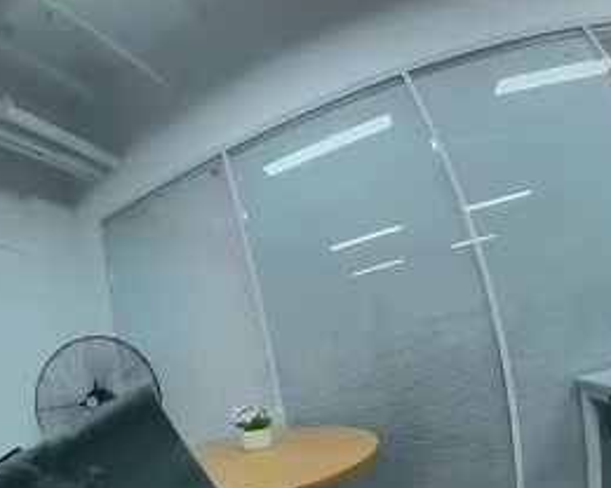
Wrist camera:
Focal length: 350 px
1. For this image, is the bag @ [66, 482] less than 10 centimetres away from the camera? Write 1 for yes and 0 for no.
0
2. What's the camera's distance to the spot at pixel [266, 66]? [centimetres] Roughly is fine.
229 centimetres
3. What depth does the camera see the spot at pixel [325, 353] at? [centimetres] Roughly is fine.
175 centimetres
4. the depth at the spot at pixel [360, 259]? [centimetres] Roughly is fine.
183 centimetres
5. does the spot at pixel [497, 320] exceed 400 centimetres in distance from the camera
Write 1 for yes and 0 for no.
0
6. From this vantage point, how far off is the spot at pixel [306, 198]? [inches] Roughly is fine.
78 inches
